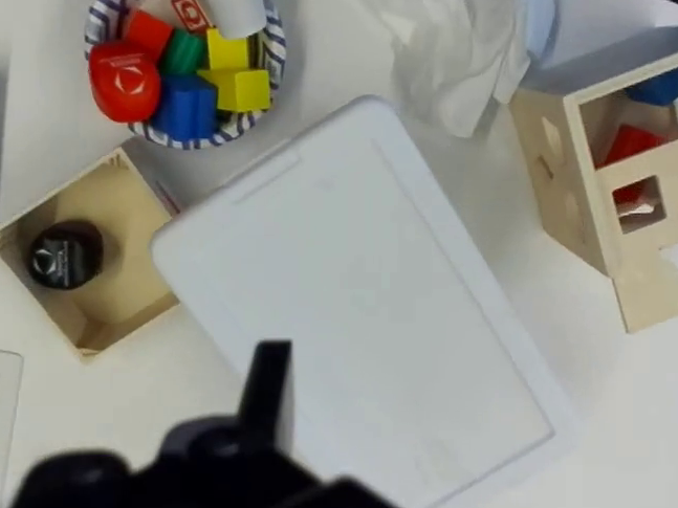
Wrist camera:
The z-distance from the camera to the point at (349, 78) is 65 centimeters.
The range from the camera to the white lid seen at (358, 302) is 57 centimeters.
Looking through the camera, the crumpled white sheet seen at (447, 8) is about 62 centimeters away.
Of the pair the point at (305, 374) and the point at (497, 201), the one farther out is the point at (497, 201).
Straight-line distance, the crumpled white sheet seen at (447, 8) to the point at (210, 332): 32 centimeters.
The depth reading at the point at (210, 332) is 57 centimeters.
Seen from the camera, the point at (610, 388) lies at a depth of 74 centimeters.
